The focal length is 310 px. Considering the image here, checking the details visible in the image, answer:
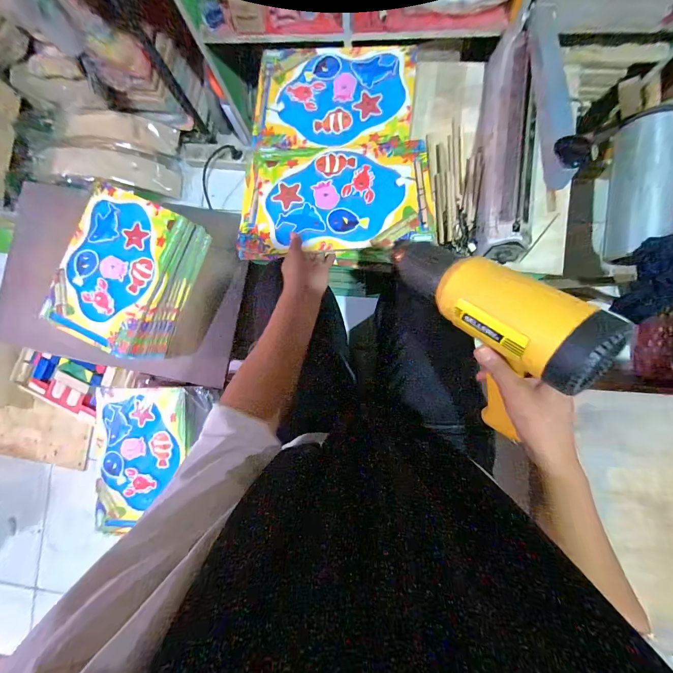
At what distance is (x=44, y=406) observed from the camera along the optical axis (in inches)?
39.39

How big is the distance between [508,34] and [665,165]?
0.403 metres

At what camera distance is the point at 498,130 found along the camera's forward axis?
54.1cm

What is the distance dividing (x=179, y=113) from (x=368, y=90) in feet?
2.076

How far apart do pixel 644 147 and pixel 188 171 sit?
3.840 feet

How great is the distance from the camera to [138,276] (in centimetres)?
63.2

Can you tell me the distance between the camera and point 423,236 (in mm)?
530

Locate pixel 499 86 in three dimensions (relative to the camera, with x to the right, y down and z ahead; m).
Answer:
(0.287, -0.440, 0.552)

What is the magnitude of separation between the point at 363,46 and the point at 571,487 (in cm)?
78.1

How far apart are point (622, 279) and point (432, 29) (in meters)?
0.595

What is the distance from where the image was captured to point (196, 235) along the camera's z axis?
27.12 inches

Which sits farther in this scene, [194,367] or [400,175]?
[194,367]

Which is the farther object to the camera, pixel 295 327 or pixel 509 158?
pixel 509 158

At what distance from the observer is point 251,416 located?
1.191 ft

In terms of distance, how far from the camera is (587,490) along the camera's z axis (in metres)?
0.291

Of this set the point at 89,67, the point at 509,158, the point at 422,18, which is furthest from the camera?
the point at 89,67

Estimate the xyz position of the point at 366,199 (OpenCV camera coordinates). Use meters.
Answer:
(0.054, -0.244, 0.556)

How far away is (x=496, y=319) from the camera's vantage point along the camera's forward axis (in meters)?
0.275

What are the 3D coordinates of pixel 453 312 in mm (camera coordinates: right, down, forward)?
(115, -24, 309)

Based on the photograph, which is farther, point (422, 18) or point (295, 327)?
point (422, 18)

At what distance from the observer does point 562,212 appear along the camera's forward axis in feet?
1.865

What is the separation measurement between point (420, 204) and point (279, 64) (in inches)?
16.27

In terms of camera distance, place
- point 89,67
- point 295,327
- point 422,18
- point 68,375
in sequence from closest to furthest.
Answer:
point 295,327 → point 422,18 → point 89,67 → point 68,375
